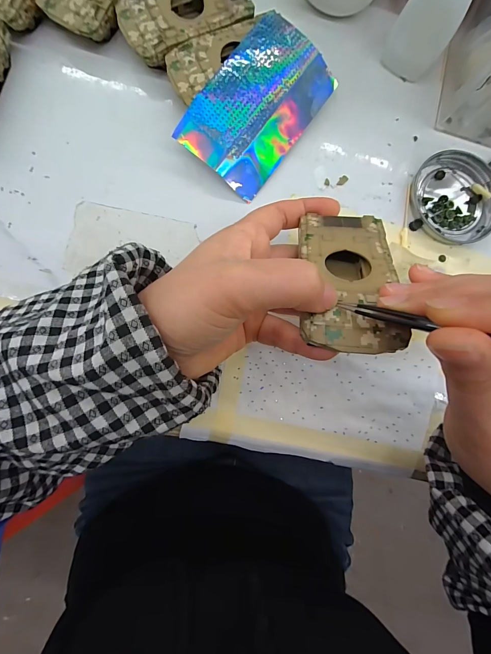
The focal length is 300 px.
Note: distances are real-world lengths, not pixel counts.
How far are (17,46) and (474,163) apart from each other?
382 mm

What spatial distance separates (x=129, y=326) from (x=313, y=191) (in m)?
0.198

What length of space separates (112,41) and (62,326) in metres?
0.249

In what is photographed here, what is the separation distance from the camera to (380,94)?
10.34 inches

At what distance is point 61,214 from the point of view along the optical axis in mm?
224

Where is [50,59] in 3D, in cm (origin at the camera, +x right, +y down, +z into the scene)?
(-15.2, -20.9, 23.2)

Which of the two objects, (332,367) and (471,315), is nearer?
(471,315)

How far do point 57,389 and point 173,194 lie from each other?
6.68 inches

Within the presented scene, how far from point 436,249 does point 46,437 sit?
0.302m

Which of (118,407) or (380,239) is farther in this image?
(380,239)

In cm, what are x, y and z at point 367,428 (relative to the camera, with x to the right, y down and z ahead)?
(9.5, 7.9, 23.4)

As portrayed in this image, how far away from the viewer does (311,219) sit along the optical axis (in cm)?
18.5

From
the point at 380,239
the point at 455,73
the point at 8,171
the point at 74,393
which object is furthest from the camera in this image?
the point at 455,73

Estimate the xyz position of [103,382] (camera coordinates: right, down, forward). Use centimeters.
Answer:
(-5.9, 2.3, 12.4)

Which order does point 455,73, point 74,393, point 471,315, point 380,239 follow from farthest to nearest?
point 455,73 → point 380,239 → point 74,393 → point 471,315

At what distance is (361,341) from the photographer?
136 mm

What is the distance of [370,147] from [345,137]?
24 mm

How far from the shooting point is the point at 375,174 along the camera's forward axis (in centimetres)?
25.5

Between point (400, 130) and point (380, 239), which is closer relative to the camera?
point (380, 239)

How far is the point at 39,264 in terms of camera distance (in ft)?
0.723

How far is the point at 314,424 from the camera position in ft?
0.752

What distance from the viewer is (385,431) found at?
23.4 centimetres

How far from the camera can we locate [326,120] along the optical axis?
9.96 inches
